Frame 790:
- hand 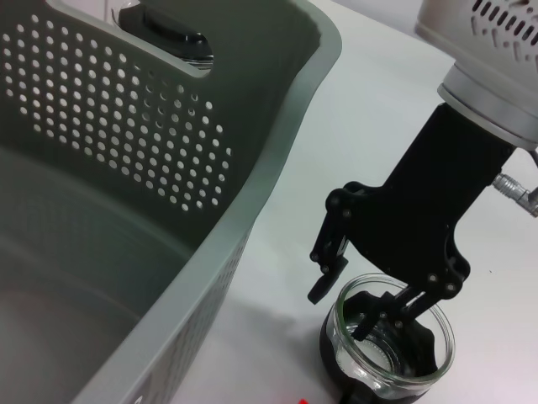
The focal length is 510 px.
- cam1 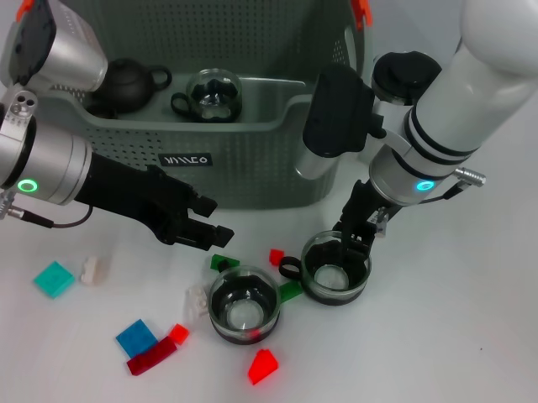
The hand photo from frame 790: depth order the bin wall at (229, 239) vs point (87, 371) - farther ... Point (87, 371).
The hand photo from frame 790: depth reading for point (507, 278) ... 43.8cm.
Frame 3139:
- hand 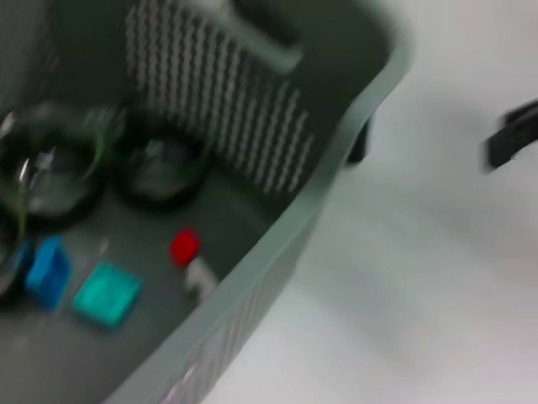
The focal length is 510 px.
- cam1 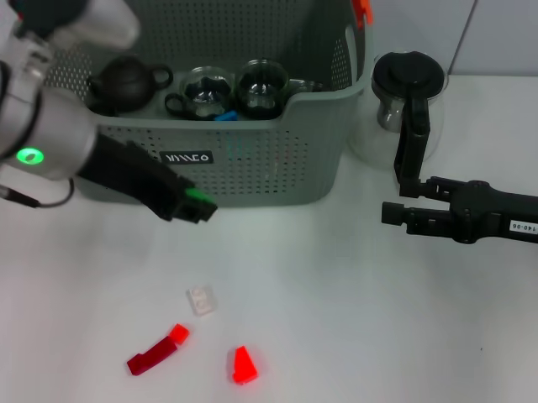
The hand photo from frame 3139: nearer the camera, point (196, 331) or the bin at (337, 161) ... Point (196, 331).
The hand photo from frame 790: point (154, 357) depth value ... 13.8cm.
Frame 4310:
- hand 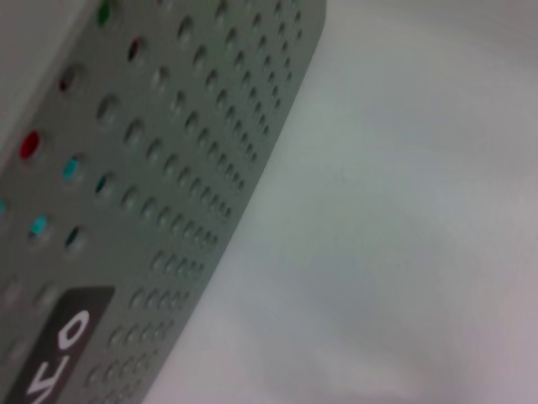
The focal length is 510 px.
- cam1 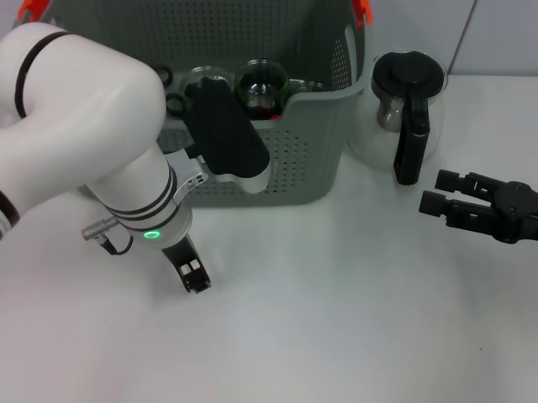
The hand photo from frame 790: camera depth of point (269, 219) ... 41.5cm.
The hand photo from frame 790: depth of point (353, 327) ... 34.3cm.
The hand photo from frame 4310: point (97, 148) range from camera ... 7.8cm.
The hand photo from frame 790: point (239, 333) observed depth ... 33.2cm.
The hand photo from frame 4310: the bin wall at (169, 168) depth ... 10.8cm.
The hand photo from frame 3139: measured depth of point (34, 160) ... 38.4cm.
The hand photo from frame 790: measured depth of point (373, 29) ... 74.7cm.
